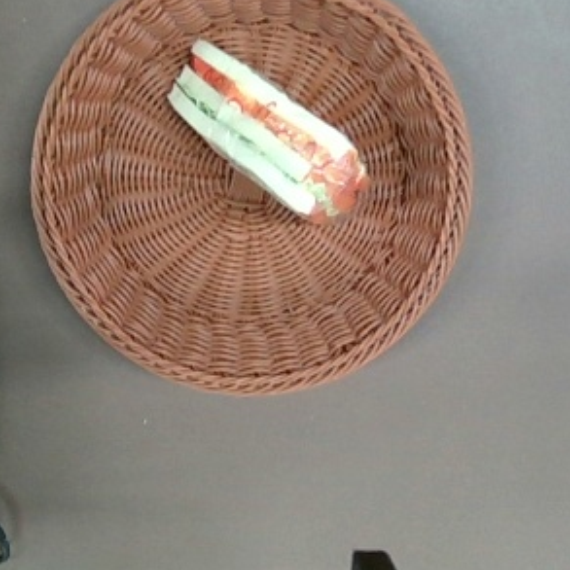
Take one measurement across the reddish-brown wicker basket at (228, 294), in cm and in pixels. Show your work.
Actual span ~ 28.7 cm
Opposite edges: (34, 175), (469, 175)
Span in the image = 469 - 34 = 435 px
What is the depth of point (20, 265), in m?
0.576
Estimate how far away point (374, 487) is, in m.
0.623
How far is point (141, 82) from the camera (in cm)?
52.3
